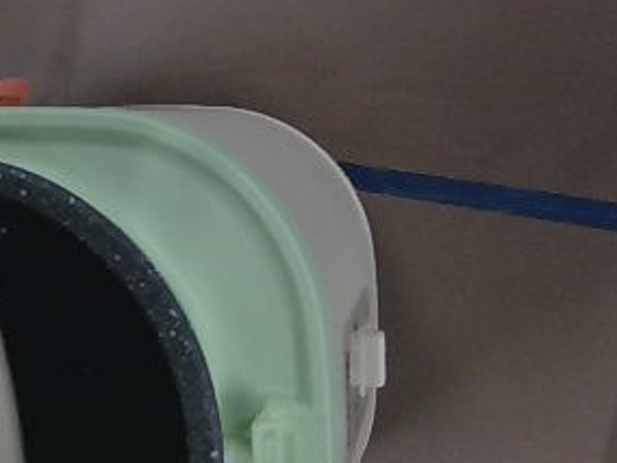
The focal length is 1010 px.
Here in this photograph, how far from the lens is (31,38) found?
42.7 centimetres

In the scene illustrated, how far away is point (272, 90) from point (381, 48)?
47 millimetres

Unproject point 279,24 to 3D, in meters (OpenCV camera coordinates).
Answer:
(-0.012, -0.085, 0.413)

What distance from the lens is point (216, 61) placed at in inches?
16.46

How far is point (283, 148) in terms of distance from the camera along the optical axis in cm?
36.5

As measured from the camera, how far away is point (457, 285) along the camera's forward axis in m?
0.410

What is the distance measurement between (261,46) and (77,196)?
0.633ft

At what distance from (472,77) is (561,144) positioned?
4.2 cm

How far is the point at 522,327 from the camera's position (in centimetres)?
41.1

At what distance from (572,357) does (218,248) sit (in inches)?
8.25

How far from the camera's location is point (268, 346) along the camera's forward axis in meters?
0.245

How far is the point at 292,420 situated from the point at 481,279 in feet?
0.595

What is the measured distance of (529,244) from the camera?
0.405 metres

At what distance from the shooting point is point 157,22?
1.375ft

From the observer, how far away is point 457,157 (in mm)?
408

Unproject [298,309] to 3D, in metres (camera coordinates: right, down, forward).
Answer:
(-0.002, 0.019, 0.244)

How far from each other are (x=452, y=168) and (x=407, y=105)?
0.031 metres

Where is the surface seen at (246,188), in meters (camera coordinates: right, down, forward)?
(-0.015, -0.011, 0.246)
